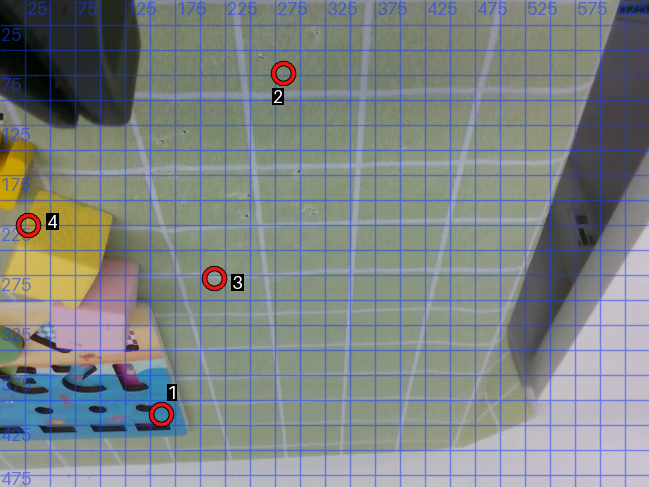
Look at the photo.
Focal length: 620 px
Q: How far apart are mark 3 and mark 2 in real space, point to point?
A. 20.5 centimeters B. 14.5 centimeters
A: B
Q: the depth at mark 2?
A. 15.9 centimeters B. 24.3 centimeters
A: B
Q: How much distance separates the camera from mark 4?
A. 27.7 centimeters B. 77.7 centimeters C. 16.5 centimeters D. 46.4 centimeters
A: A
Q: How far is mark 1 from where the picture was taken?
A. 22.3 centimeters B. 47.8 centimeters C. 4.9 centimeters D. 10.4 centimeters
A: B
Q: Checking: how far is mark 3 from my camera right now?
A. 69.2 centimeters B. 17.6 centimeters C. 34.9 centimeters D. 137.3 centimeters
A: C
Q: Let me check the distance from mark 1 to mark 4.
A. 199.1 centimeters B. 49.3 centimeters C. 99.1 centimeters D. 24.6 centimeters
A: D
